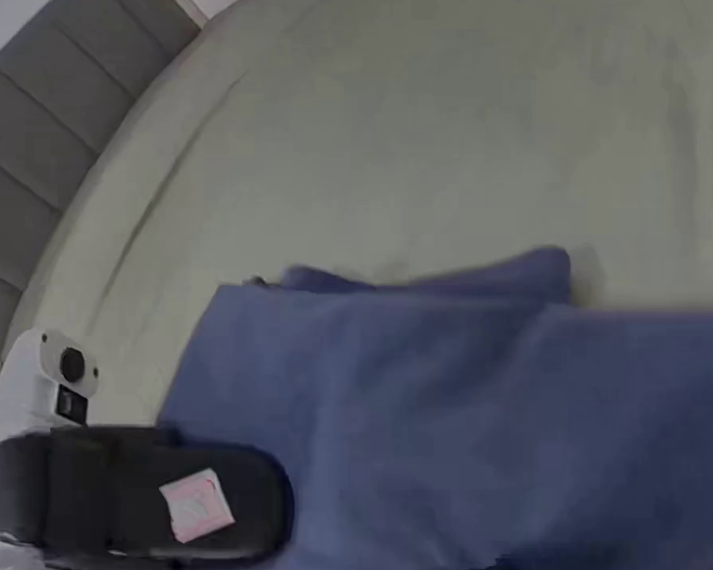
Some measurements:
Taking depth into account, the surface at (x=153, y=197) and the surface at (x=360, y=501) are 16.2 in apart.
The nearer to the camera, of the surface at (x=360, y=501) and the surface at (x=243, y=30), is the surface at (x=360, y=501).
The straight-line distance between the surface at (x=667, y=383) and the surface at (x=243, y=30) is 31.0 in.
